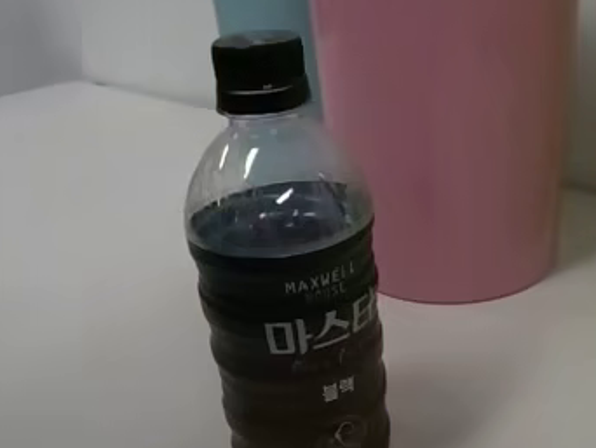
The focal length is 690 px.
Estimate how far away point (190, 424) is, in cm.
33.5
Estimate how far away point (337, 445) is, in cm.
26.9
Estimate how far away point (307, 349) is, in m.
0.244
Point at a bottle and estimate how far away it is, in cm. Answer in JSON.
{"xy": [293, 285], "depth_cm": 23.0}
